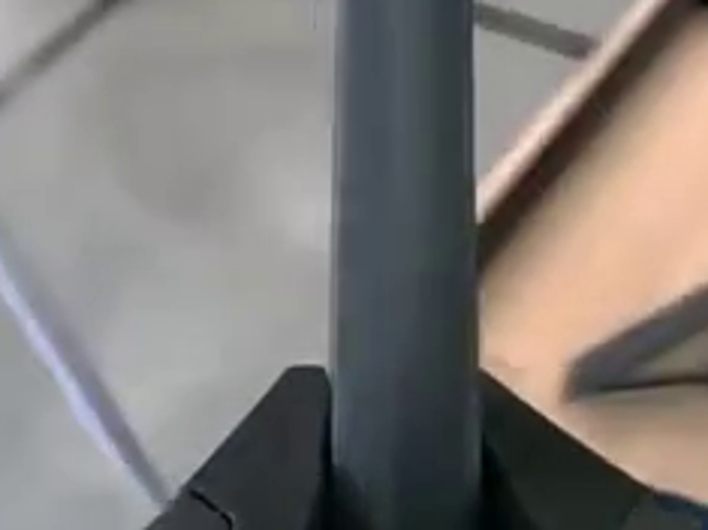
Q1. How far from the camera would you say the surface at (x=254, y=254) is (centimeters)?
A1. About 179.9 centimeters

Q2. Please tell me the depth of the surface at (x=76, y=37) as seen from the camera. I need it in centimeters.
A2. About 226.0 centimeters

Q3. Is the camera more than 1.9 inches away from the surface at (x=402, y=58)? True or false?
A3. True

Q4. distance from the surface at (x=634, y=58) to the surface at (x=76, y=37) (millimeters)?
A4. About 1777 millimeters

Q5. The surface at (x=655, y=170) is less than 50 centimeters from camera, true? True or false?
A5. False

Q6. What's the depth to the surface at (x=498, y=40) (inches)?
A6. About 82.6 inches

